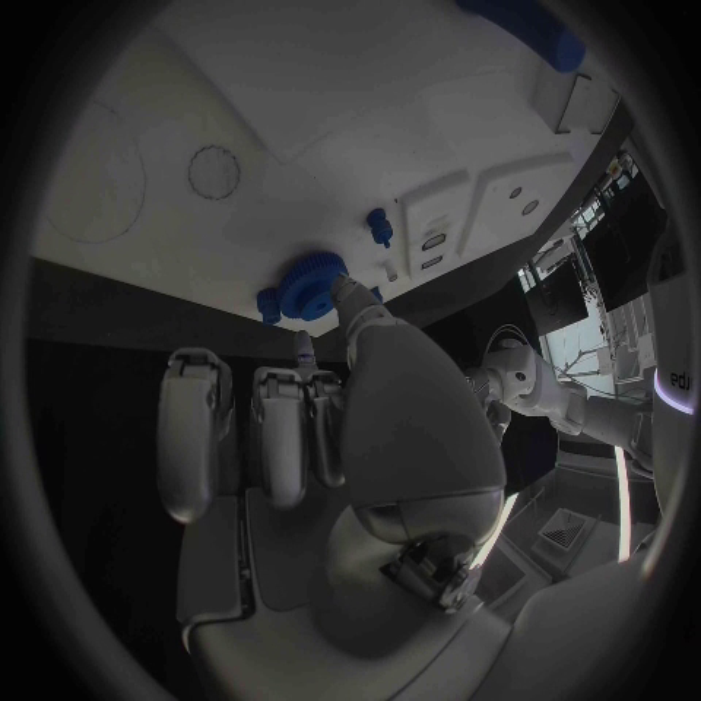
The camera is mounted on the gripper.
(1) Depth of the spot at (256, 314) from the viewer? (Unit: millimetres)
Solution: It's roughly 180 mm from the lens.
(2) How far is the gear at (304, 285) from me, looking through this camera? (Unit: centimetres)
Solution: Maybe 14.3 cm.
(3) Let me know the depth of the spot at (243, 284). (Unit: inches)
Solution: Somewhere near 5.2 in.
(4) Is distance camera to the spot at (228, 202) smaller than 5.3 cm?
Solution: nope
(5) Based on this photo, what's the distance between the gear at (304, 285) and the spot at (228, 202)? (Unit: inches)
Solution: 3.0 in or so.
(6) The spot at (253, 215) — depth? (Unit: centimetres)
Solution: About 8.8 cm from the camera.
